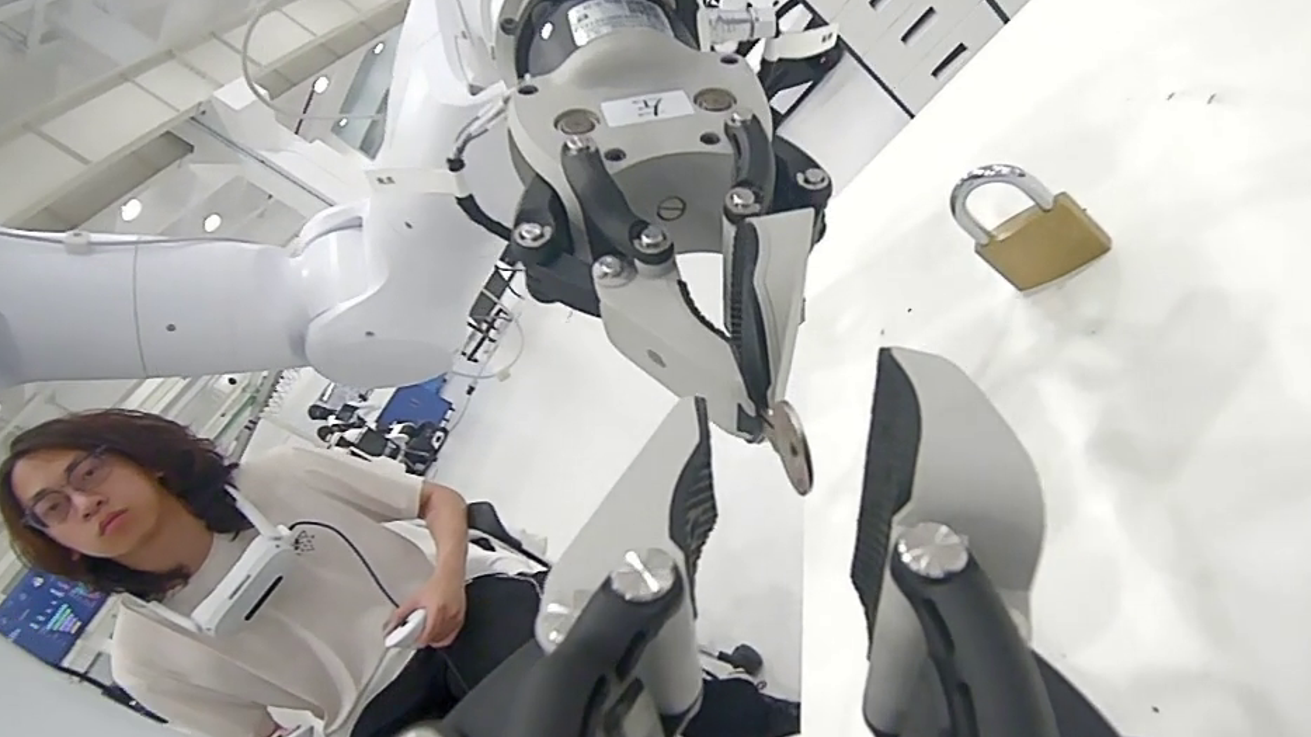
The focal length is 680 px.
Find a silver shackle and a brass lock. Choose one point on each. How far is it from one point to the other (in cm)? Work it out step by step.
Silver shackle: at (974, 180), depth ≈ 26.6 cm
Brass lock: at (1050, 242), depth ≈ 27.4 cm
Difference in the image plane ≈ 4.1 cm
Depth difference = 27.4 − 26.6 = 0.8 cm
Total distance = √(difference in the image plane² + depth difference²) = √(4.1² + 0.8²) = 4.2 cm
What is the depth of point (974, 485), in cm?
8.5
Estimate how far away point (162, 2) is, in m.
3.956
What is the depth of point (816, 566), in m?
0.327
